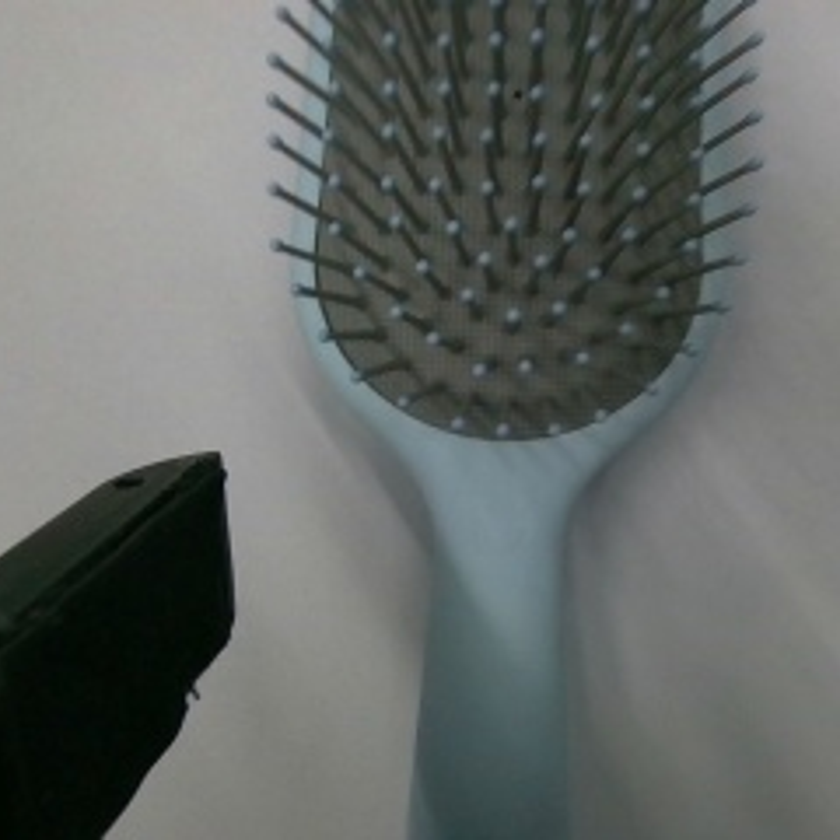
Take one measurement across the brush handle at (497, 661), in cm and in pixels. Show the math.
True span ≈ 1.7 cm
Edges: (430, 661), (563, 662)
Span in the image = sqrt((563 - 430)^2 + (662 - 661)^2) = 133 px
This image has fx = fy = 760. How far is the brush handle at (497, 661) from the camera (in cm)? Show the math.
Depth = focal length * true span / span in the image = 760 * 1.7 / 133 = 9.7 cm
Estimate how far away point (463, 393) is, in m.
0.113
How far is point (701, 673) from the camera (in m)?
0.131
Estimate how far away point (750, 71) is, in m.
0.140
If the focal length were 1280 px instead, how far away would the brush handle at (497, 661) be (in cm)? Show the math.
Depth = focal length * true span / span in the image = 1280 * 1.7 / 133 = 16.4 cm
